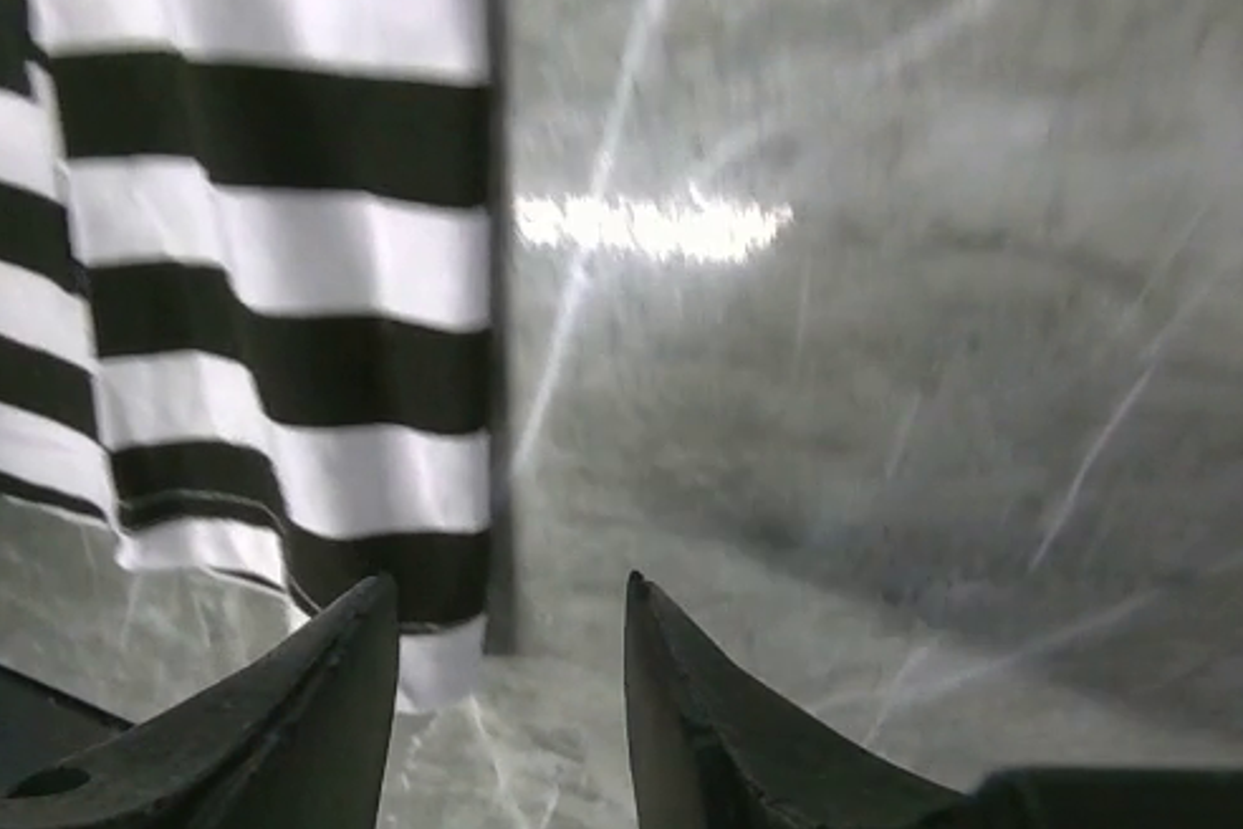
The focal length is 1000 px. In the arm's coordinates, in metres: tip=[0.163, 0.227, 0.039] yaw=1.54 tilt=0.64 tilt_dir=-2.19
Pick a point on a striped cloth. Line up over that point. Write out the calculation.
Striped cloth: at (137, 142)
Spot straight below the gripper: (606, 510)
Offset right in the image: about -0.091 m
Offset up in the image: about 0.054 m
Image right, in the arm's axes = (cos(yaw), sin(yaw)) = (cos(1.54), sin(1.54)) = (0.031, 1.000)
Image up, in the arm's axes = (-sin(yaw), cos(yaw)) = (-1.000, 0.031)
Move = offset right * image right + offset up * image up = -0.091 * (0.031, 1.000) + 0.054 * (-1.000, 0.031) = (-0.057, -0.089) m
Target = tip + move = (0.163, 0.227) + (-0.057, -0.089) = (0.106, 0.138) m
Distance to move = sqrt((-0.057)^2 + (-0.089)^2) = 0.106 m
Lined up before moving (within 0.02 m)? 0.106 >= 0.02, so no
